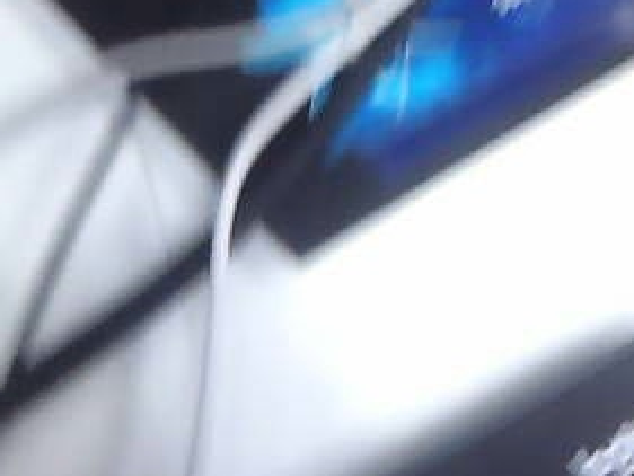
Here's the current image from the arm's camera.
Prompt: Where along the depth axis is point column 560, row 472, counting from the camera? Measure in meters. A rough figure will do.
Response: It's 0.22 m away.

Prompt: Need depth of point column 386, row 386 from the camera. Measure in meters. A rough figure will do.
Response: The camera is 0.23 m from point column 386, row 386.

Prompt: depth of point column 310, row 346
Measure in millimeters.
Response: 234 mm.

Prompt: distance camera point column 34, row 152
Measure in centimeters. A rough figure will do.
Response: The depth is 24 cm.

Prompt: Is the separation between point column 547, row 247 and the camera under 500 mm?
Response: yes

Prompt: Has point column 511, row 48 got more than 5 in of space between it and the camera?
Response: yes

